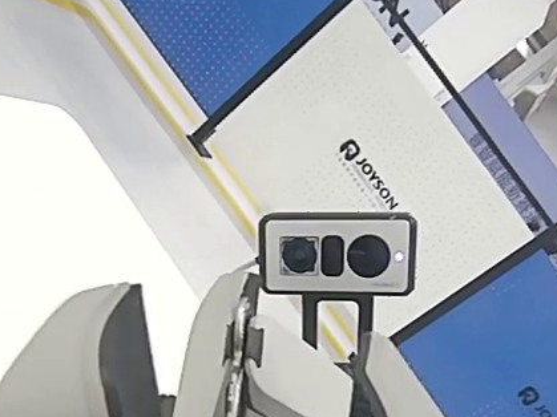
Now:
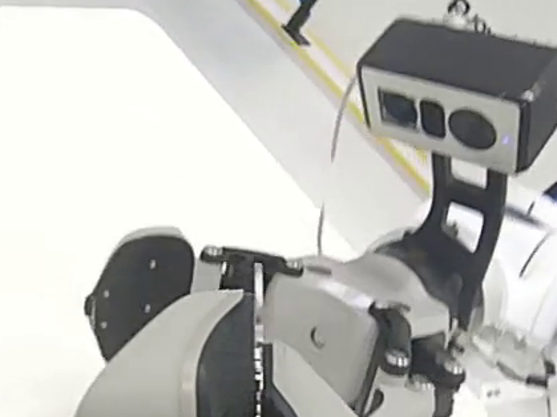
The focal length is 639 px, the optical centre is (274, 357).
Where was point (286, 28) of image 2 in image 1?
[190, 139]
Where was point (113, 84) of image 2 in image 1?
[28, 173]
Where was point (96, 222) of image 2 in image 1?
out of view
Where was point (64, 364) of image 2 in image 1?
out of view
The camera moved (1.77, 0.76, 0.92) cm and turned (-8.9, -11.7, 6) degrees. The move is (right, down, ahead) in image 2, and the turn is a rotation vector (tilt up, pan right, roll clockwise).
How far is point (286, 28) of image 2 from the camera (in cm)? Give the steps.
Match in image 1: (190, 139)
Lens distortion: small
With the camera's turn undone = (190, 139) rotated by (8.9, 11.7, -6) degrees = (291, 28)
Shift in x = 291 - 286 = 5 px, too small to triangulate
Depth by eye ≈ 317.0 cm
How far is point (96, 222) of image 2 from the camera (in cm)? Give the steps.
Match in image 1: out of view, so can't triangulate
Depth by eye ≈ 44.5 cm
